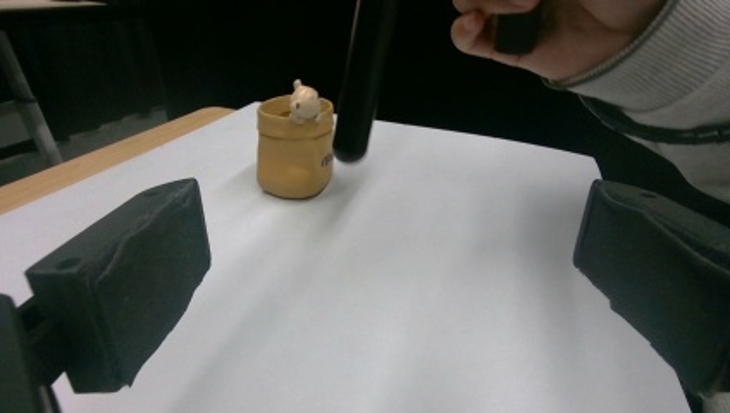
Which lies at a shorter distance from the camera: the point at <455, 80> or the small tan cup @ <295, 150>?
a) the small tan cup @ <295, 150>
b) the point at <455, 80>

a

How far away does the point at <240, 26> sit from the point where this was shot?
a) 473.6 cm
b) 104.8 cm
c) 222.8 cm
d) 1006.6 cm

b

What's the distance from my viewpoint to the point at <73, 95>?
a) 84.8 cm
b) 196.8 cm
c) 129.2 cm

b

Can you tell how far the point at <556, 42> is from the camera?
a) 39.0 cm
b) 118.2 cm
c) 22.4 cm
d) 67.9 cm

c

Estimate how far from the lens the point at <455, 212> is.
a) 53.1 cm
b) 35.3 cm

b

